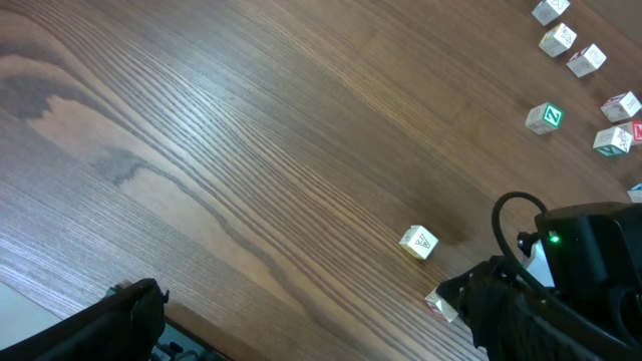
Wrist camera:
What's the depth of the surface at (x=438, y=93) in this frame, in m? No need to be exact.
About 0.46 metres from the camera.

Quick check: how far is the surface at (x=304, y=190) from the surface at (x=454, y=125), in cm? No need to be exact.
Straight line: 23 centimetres.

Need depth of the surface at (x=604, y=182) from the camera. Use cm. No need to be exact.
About 49 centimetres from the camera.

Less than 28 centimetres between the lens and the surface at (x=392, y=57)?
Nope

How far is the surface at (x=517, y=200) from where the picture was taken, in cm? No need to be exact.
Somewhere near 46 centimetres.

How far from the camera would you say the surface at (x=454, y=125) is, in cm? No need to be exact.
Maybe 46 centimetres.

